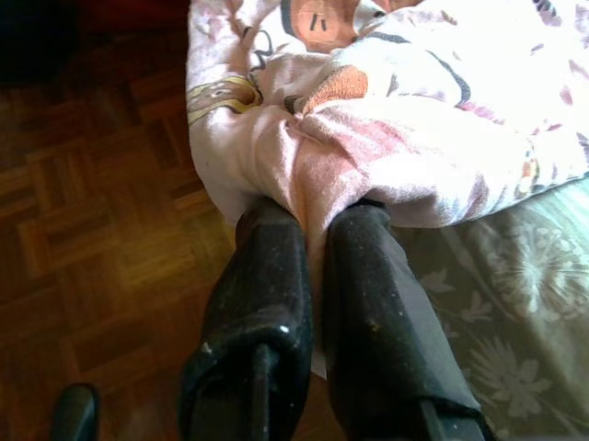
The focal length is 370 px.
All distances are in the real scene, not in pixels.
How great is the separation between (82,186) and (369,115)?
887mm

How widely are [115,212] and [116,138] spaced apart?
188mm

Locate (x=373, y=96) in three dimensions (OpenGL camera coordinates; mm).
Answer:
(23, 34, -102)

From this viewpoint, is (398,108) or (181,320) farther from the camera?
(181,320)

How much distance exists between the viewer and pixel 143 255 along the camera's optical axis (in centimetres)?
78.4

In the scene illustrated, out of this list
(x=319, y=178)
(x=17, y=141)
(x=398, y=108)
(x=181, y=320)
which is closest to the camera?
(x=319, y=178)

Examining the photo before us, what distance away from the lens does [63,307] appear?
748 millimetres

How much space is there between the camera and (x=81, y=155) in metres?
0.85

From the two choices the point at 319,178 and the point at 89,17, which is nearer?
the point at 319,178

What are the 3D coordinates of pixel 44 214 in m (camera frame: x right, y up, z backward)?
(-0.546, 0.006, -0.808)

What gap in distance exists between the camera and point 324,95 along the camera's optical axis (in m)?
0.09

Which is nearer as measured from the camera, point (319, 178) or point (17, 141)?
point (319, 178)

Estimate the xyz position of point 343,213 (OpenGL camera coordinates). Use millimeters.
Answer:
(10, 1, -73)

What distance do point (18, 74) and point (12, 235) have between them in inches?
14.53

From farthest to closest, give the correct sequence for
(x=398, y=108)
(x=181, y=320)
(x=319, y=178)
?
(x=181, y=320), (x=398, y=108), (x=319, y=178)

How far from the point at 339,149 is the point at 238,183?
30 mm

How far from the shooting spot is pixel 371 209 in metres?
0.08

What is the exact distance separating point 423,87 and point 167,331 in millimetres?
720

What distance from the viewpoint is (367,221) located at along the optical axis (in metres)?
0.07

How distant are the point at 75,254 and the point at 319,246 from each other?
859 millimetres

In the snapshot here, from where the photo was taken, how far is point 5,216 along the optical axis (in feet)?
2.64

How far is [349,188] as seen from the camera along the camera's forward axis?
0.07 meters

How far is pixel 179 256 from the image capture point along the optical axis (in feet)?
2.57
